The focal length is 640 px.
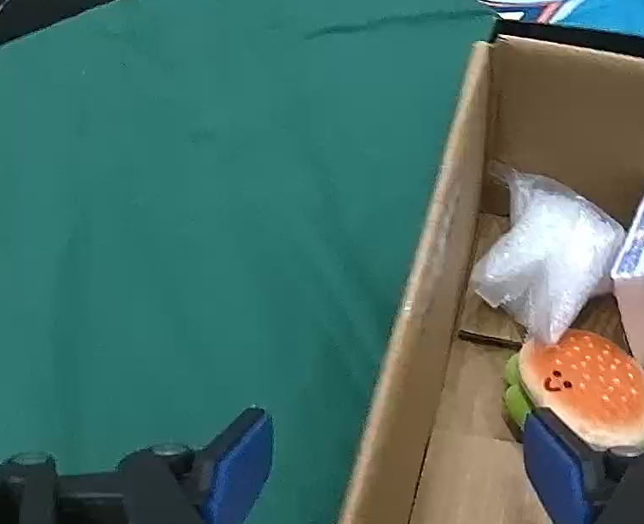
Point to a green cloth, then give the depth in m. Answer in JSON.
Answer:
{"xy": [83, 213], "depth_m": 0.355}

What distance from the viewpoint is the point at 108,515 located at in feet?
0.288

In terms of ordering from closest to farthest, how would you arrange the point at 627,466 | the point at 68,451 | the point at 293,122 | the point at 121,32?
the point at 627,466 < the point at 68,451 < the point at 293,122 < the point at 121,32

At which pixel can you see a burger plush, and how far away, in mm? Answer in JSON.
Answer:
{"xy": [585, 388], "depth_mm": 195}

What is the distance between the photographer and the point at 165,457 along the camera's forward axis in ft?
0.342

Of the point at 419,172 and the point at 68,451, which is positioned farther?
the point at 419,172

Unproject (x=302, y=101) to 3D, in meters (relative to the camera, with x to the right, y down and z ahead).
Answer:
(-0.013, -0.098, 0.383)

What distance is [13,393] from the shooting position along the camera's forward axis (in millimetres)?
288

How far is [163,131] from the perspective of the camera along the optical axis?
38.7cm

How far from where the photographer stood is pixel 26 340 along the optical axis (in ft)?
1.008

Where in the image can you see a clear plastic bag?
(538, 252)

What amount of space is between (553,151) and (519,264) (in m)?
0.059

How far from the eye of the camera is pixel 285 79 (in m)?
0.400

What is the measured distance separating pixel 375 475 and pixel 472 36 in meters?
0.341

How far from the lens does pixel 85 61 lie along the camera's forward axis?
457mm

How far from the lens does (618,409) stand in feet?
0.620

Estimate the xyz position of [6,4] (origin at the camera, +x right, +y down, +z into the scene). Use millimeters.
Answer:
(-624, -491, 1050)

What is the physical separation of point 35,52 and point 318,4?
24.4 centimetres

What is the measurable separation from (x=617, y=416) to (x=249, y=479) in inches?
5.06

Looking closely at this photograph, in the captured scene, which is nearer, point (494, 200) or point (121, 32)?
point (494, 200)
